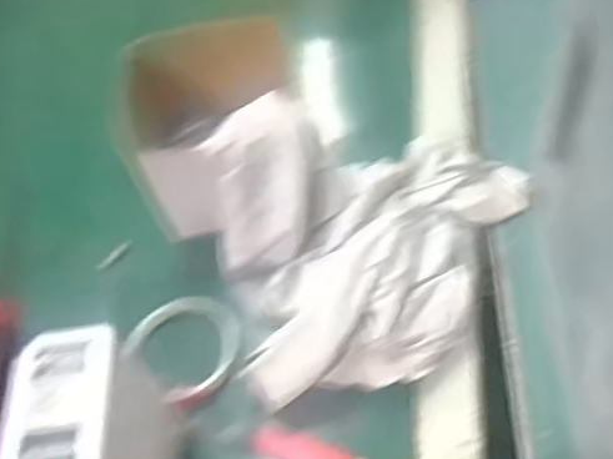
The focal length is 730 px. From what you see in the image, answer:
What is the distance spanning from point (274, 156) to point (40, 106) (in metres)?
0.409

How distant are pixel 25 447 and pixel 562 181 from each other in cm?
39.3

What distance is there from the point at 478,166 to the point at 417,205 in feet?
0.289

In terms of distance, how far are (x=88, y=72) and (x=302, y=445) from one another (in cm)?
56.2

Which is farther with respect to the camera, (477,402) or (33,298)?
(33,298)

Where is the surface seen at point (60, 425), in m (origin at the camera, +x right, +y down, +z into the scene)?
(-0.136, 0.112, 0.442)

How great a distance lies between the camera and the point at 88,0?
926mm

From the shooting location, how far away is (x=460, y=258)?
602 millimetres

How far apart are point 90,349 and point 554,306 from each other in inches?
13.35

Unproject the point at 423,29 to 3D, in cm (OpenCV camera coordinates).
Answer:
(13.1, -22.2, 80.1)

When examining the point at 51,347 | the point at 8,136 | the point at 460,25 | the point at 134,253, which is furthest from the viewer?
the point at 8,136

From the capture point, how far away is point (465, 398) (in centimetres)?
53.9

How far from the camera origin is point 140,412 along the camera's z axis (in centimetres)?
53.8

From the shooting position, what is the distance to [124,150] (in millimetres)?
661

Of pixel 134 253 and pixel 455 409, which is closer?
pixel 455 409

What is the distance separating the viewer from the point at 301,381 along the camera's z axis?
0.544 metres

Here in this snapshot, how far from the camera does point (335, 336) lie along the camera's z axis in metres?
0.538

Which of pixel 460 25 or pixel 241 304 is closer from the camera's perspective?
pixel 241 304

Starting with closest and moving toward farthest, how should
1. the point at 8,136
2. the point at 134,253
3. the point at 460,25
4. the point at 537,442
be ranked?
the point at 537,442 < the point at 134,253 < the point at 460,25 < the point at 8,136

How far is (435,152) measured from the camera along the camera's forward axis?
26.53 inches

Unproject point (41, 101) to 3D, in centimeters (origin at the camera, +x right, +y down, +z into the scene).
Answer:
(-28.7, -14.2, 87.8)

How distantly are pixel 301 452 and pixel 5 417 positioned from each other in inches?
7.62

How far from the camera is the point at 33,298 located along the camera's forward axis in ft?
2.039
